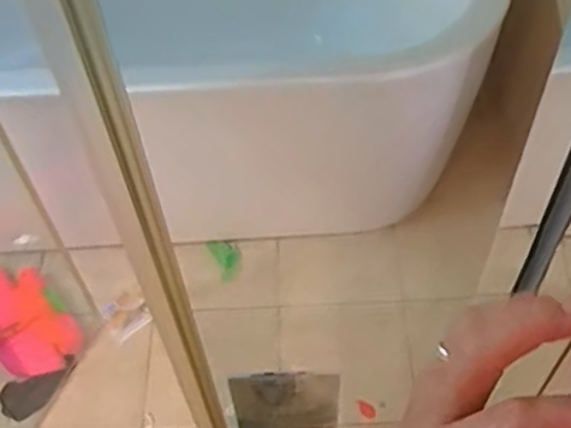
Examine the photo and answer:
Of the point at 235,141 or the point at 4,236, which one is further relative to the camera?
the point at 4,236

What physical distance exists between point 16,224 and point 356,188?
90.3 cm

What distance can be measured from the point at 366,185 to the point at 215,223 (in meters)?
0.373

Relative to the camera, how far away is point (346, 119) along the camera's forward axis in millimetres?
1629

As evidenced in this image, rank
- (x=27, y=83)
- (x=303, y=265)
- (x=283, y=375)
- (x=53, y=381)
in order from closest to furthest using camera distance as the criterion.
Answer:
(x=283, y=375), (x=27, y=83), (x=53, y=381), (x=303, y=265)

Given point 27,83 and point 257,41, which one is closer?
point 27,83

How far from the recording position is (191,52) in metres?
1.917

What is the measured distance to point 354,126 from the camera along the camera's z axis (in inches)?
64.70

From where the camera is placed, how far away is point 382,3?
1788 mm

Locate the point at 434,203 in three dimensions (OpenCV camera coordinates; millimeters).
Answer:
(375, -25, 1782)

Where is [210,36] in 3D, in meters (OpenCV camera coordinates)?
(-0.191, -0.461, 1.897)

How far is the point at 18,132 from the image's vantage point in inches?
62.13

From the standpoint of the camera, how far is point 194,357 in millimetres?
446

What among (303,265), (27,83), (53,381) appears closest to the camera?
(27,83)

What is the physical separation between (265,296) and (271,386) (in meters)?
1.289

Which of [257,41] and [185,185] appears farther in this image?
[257,41]

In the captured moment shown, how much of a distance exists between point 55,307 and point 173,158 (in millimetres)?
448

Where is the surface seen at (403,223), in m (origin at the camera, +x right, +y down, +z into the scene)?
(0.295, 0.023, 1.777)

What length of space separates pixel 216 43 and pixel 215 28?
0.141 feet

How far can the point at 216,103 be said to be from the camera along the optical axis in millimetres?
1511

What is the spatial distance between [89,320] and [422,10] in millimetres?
1090

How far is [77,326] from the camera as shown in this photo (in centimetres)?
164.5

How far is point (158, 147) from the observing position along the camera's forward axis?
1545 mm
